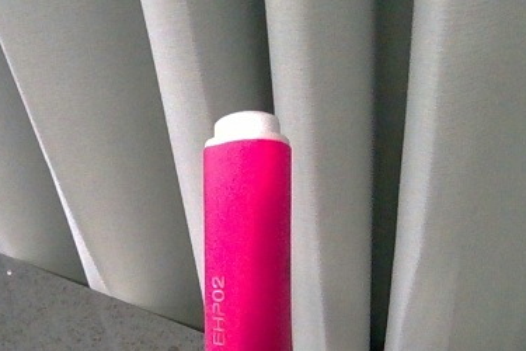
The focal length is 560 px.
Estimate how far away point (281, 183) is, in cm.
9.0
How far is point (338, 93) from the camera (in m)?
0.242
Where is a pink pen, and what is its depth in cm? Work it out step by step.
Pixel: (246, 153)
Opposite edges: (205, 346), (290, 347)
Apparent size = sqrt((290 - 205)^2 + (347 - 346)^2) = 85 px
Physical size: about 1.4 cm
Depth = focal length * physical size / apparent size = 560 * 1.4 / 85 = 9.2 cm
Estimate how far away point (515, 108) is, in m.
0.221
